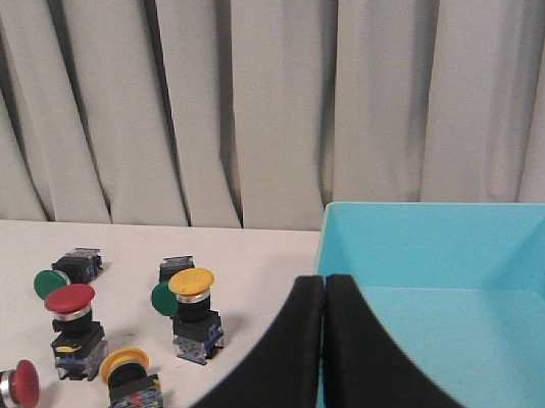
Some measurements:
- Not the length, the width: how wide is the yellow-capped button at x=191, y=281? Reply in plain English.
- A gripper closing on the yellow-capped button at x=191, y=281 needs an opening of about 0.037 m.
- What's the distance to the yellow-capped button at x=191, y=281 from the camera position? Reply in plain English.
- The photo places the yellow-capped button at x=191, y=281 at a depth of 0.439 m.
